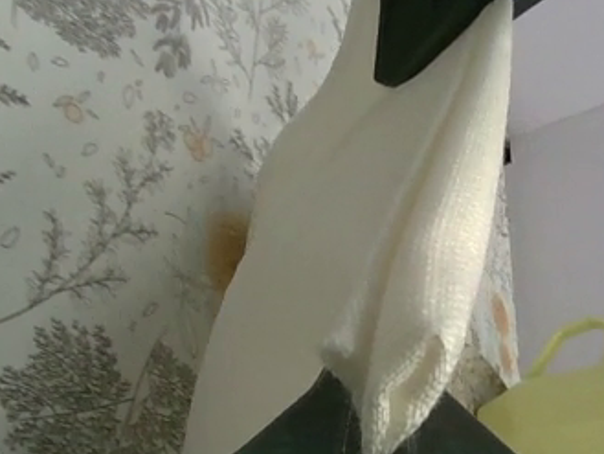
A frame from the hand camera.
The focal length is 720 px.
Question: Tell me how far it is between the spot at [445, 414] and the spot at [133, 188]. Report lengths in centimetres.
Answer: Somewhere around 21.4 cm.

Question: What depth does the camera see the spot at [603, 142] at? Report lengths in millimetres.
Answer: Somewhere near 730 mm.

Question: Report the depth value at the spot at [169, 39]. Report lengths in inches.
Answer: Maybe 13.1 in.

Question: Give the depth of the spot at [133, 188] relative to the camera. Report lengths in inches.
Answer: It's roughly 11.3 in from the lens.

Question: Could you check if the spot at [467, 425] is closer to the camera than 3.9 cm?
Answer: No.

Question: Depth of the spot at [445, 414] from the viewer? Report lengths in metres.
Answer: Looks like 0.094 m.

